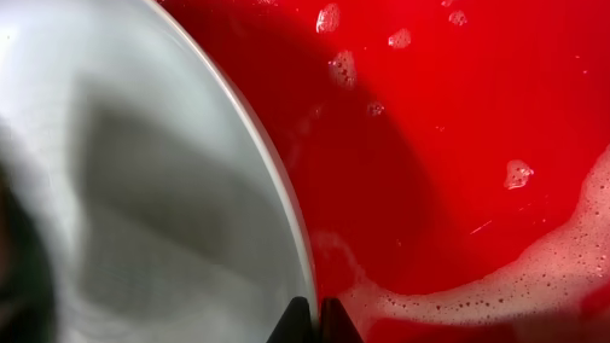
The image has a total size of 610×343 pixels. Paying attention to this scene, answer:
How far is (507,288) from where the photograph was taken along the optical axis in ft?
0.372

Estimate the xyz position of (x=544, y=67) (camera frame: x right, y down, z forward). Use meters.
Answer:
(0.062, -0.027, 0.099)

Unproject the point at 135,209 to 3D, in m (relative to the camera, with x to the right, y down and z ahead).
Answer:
(-0.054, 0.012, 0.127)

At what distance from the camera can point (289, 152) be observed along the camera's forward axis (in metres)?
0.121

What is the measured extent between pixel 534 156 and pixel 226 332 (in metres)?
0.103

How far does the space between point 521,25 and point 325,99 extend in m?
0.054

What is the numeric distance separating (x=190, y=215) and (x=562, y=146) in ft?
0.351

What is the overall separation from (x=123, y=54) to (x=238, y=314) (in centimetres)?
8.3

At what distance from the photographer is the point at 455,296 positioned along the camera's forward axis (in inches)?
4.64

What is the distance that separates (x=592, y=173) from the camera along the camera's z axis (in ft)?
0.334

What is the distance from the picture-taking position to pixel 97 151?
0.413ft

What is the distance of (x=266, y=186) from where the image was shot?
108 millimetres

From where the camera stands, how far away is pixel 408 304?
0.122 meters

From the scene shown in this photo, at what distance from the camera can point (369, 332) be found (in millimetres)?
128

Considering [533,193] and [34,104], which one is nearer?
[533,193]

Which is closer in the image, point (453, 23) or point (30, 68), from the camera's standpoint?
point (453, 23)

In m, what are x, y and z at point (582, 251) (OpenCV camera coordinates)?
(0.078, 0.022, 0.106)

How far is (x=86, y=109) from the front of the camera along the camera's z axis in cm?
12.3

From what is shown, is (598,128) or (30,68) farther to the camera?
(30,68)

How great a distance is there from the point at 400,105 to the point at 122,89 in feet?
0.267

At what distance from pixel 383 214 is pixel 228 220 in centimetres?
4.6
